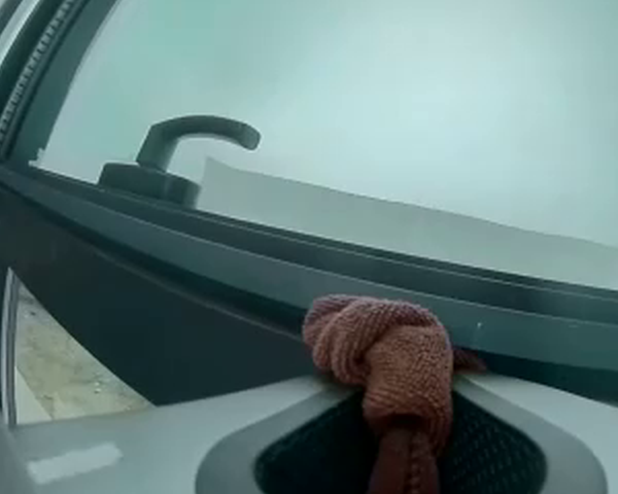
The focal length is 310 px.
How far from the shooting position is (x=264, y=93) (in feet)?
0.830

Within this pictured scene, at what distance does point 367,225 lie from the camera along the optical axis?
0.642 feet

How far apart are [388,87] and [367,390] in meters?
0.201

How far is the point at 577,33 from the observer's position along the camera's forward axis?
14.2cm

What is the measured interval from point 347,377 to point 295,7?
0.320 metres

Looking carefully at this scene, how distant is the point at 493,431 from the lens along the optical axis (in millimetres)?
61

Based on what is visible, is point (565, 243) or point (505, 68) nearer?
point (565, 243)

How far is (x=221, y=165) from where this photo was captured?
25.7 cm

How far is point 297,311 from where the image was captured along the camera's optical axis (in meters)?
0.119

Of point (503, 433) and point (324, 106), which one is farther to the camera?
point (324, 106)

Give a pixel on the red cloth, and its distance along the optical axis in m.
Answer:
[382,363], 0.085 m

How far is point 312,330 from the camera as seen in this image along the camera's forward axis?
0.338 feet

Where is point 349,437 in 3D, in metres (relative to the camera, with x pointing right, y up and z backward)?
(0.009, -0.054, -0.082)

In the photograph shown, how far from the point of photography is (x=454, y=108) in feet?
0.592

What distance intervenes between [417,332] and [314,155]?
0.543ft

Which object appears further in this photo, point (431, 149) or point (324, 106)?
point (324, 106)

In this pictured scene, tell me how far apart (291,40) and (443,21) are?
13.5 centimetres

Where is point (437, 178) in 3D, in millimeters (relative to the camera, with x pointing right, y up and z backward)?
(79, 44, -180)
